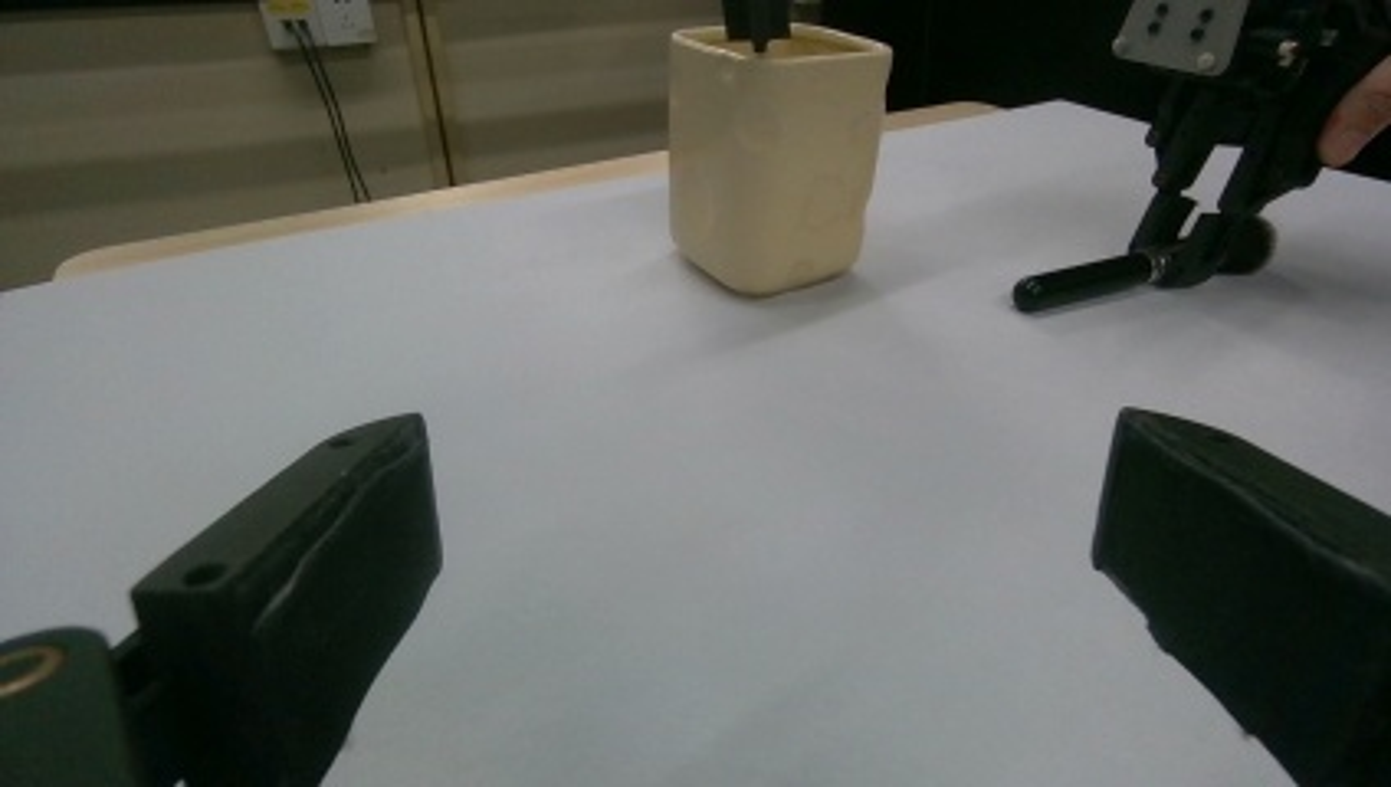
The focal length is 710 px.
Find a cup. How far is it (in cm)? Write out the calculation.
Pixel: (782, 155)
Edge pixels: (670, 147), (877, 147)
Size in the image = 877 - 670 = 207 px
Real size ≈ 9.6 cm
Depth = focal length × real size / size in the image = 710 × 9.6 / 207 = 32.9 cm
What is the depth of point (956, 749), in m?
0.169
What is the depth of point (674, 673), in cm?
18.3
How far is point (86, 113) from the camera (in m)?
1.083
